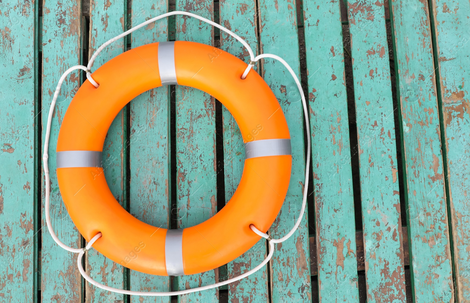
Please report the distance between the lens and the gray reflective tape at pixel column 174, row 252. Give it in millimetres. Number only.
1052

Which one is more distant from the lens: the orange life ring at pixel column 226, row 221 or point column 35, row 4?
point column 35, row 4

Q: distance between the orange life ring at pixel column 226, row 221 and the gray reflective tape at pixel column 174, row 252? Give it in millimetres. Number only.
179

